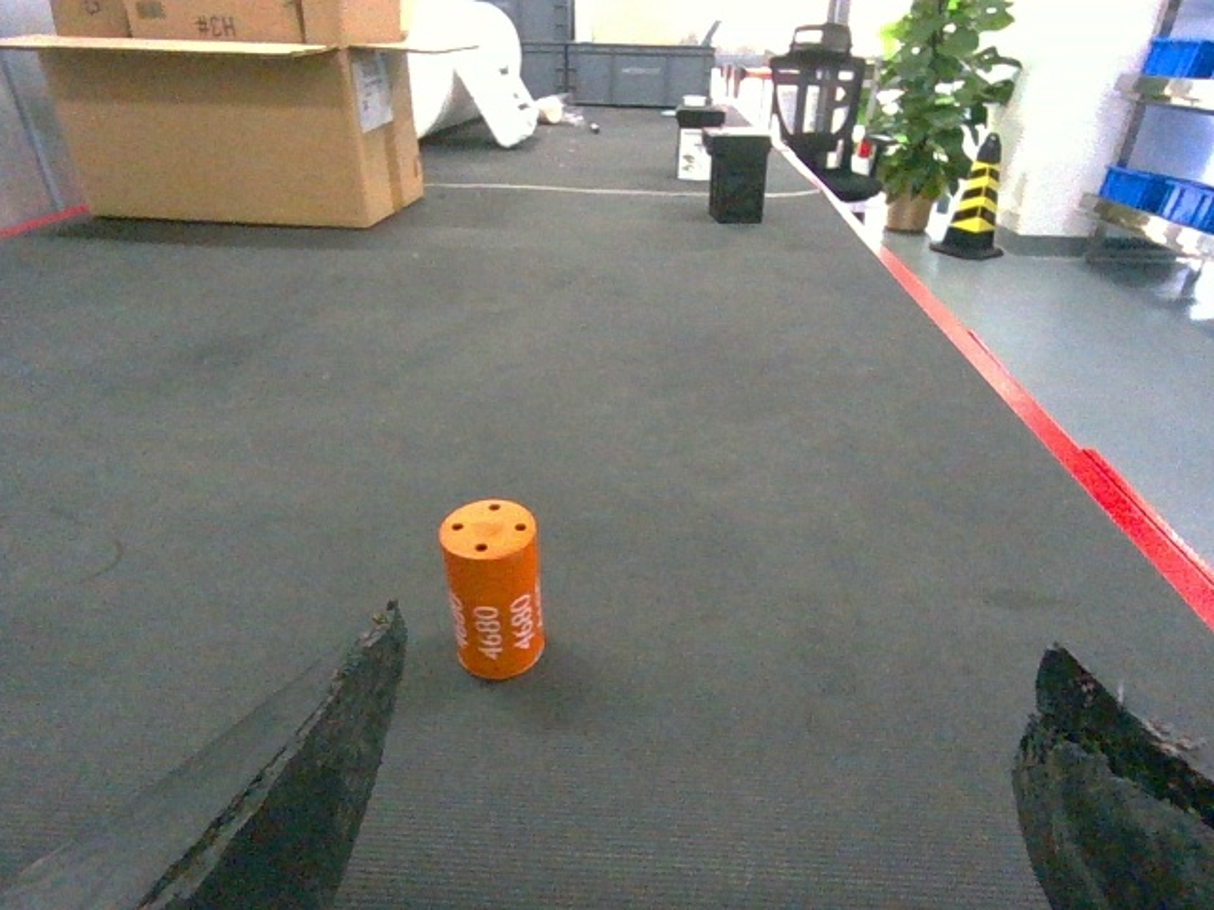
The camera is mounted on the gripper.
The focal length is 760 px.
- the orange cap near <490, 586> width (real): 0.042 m.
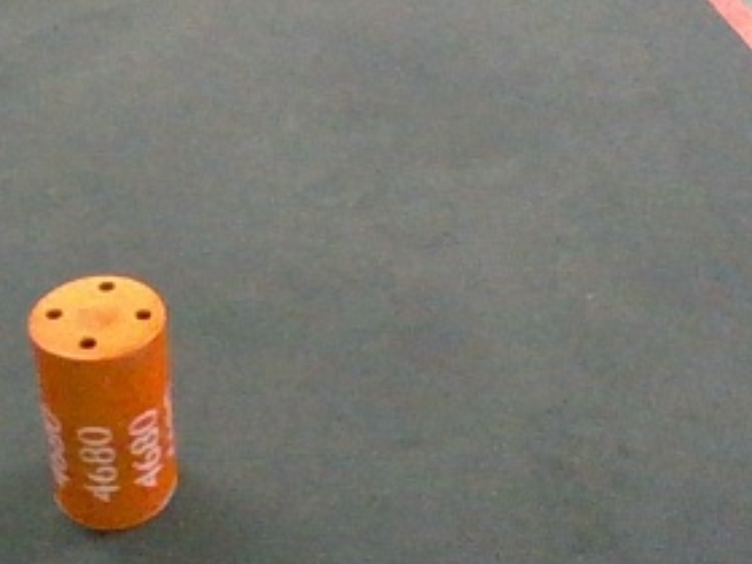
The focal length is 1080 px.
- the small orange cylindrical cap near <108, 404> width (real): 0.043 m.
